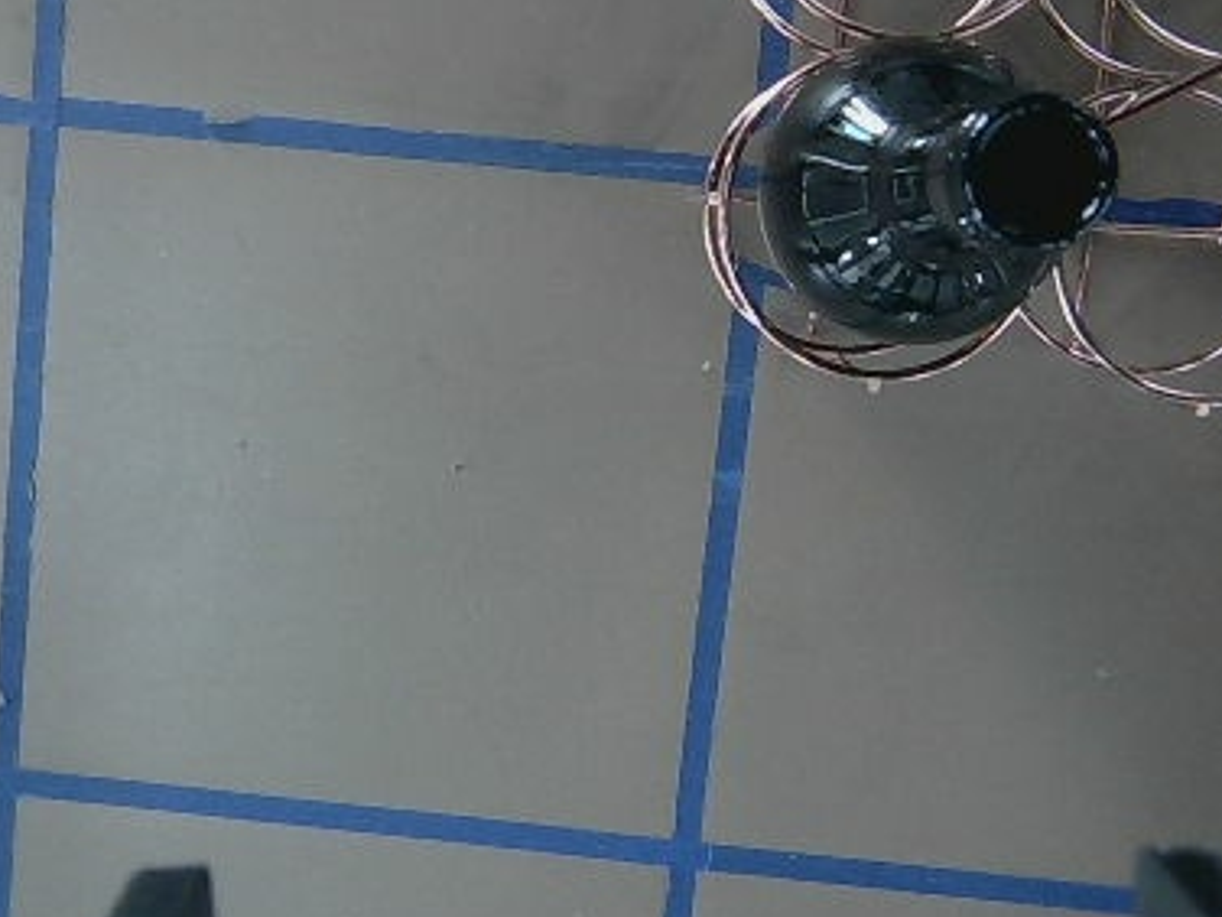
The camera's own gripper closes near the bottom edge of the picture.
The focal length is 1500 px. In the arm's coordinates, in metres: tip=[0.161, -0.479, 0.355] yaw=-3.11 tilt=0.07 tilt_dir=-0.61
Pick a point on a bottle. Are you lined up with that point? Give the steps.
Bottle: at (1005, 186)
Going straight down, the gripper lands at: (649, 451)
Offset right in the picture ≈ 0.059 m
Offset up in the picture ≈ 0.077 m
Picture right, in the arm's axes = (cos(yaw), sin(yaw)) = (cos(-3.11), sin(-3.11)) = (-1.000, -0.032)
Picture up, in the arm's axes = (-sin(yaw), cos(yaw)) = (0.032, -1.000)
Move = offset right * picture right + offset up * picture up = 0.059 * (-1.000, -0.032) + 0.077 * (0.032, -1.000) = (-0.057, -0.079) m
Target = tip + move = (0.161, -0.479) + (-0.057, -0.079) = (0.104, -0.558) m
Distance to move = sqrt((-0.057)^2 + (-0.079)^2) = 0.097 m
Lined up (within 0.02 m)? 0.097 >= 0.02, so no
